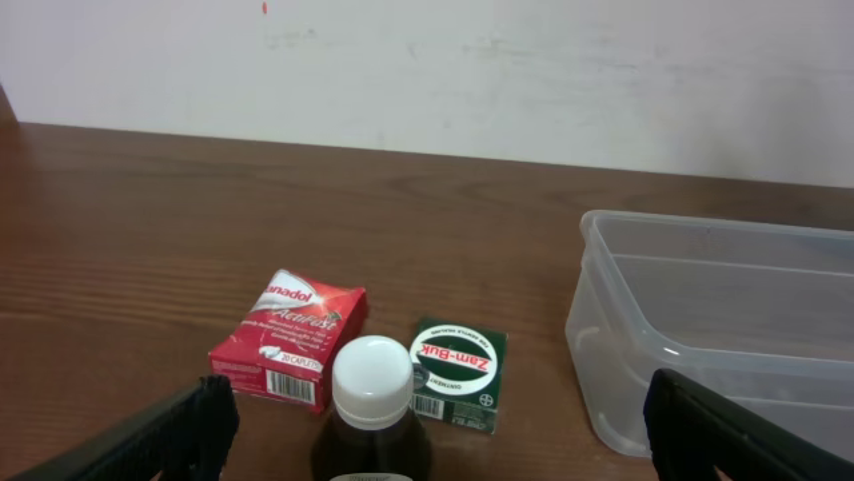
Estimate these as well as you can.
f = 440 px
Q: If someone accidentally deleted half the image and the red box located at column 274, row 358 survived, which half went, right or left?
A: right
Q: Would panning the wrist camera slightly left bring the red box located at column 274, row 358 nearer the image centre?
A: yes
